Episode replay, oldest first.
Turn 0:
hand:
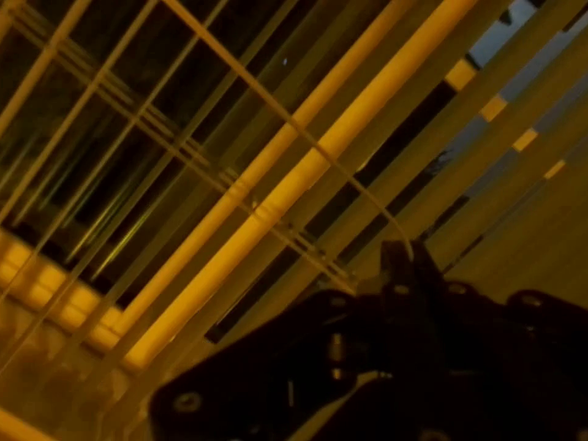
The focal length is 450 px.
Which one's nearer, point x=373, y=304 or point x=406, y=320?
Point x=406, y=320.

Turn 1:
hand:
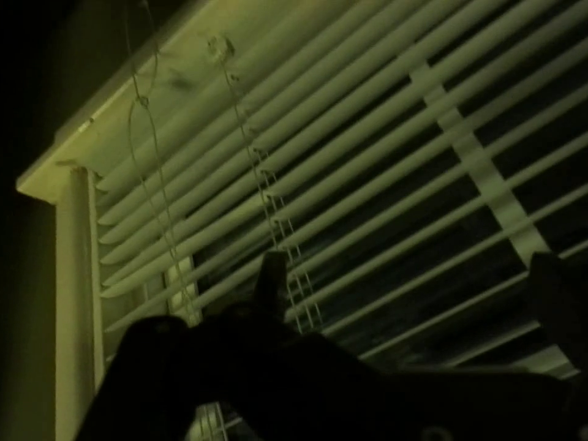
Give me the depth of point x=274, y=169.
0.367m.

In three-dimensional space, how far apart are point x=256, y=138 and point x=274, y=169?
0.033m.

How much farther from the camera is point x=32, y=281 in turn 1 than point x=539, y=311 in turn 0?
0.383m.

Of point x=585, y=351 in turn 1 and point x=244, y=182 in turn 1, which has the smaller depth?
Point x=585, y=351 in turn 1.

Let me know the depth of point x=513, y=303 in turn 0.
0.117m.

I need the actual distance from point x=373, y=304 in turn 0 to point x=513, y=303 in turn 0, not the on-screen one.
0.037m.

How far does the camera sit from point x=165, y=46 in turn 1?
0.390m.

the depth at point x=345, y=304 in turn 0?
0.117m.

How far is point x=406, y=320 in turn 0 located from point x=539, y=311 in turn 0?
0.037m.

